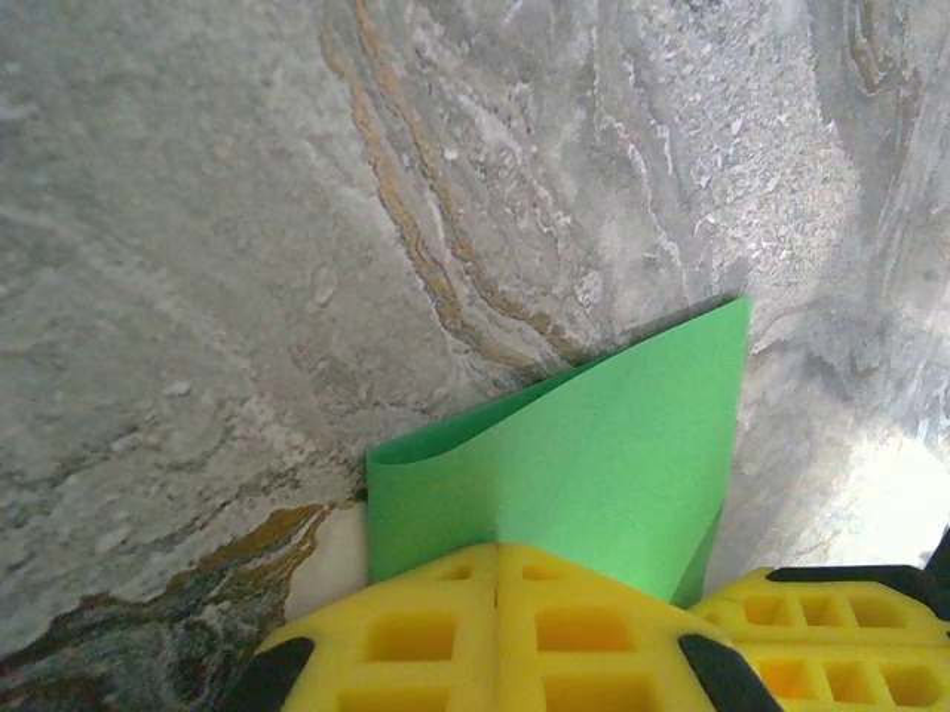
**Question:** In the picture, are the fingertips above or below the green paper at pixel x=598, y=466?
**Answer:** The fingertips appear below the green paper at pixel x=598, y=466 in the picture.

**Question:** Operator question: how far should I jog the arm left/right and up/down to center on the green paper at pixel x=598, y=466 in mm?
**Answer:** You'd go 20 mm to the right and 8 mm up.

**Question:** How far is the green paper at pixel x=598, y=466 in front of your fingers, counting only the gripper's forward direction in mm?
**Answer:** 18 mm.

